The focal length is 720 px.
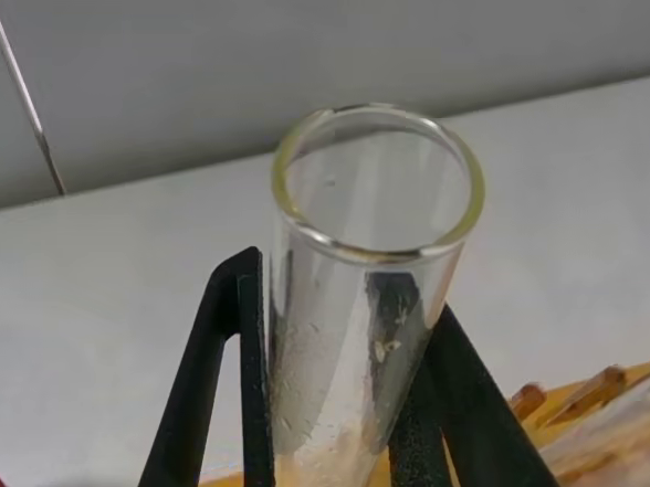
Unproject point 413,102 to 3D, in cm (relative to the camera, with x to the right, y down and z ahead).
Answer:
(4.4, -7.1, 37.5)

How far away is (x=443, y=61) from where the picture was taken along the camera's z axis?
1.170 ft

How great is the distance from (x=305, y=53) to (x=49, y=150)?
0.408 feet

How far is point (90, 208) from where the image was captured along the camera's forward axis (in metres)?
0.34

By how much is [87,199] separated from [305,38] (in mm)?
127

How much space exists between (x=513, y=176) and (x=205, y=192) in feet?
0.50

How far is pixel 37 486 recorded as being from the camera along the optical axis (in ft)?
0.87

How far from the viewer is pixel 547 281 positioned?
0.33 metres

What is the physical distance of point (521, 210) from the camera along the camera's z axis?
354 mm

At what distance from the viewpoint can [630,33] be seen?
1.258 ft

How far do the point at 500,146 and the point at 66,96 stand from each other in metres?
0.21

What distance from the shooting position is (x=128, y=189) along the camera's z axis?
1.122 ft

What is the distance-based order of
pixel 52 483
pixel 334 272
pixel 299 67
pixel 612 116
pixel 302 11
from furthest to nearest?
pixel 612 116 > pixel 299 67 > pixel 302 11 > pixel 52 483 > pixel 334 272

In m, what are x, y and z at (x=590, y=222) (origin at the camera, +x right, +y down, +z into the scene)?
(0.125, -0.009, 0.353)

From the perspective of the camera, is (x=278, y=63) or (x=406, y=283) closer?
(x=406, y=283)

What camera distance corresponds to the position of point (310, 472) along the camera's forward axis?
0.378 feet

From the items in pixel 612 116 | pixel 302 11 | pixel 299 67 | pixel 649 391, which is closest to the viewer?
pixel 649 391

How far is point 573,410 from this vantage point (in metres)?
0.23

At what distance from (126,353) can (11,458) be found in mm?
63

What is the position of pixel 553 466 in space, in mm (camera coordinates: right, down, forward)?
(63, 63, 202)

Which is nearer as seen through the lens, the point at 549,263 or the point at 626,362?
the point at 626,362

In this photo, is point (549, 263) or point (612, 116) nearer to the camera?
point (549, 263)

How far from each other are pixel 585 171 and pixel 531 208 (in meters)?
0.04
